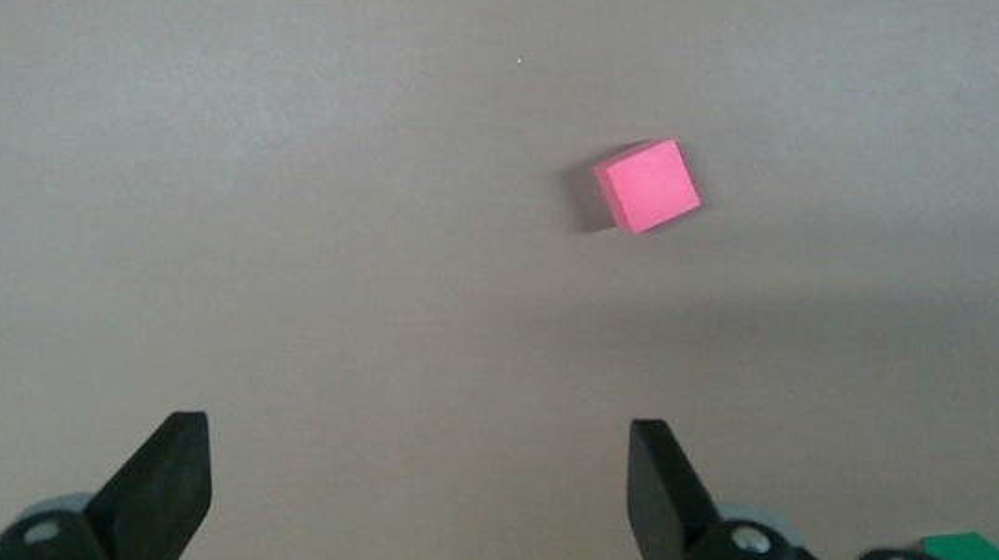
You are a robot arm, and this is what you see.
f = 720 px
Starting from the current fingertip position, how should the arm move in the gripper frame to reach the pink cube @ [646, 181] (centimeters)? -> Estimate: 16 centimeters right, 3 centimeters up and 42 centimeters forward.
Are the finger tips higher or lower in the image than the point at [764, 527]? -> In the image, the finger tips appear higher than the point at [764, 527].
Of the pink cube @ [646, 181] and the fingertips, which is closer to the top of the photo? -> The pink cube @ [646, 181] is nearer the top of the photo than the fingertips.
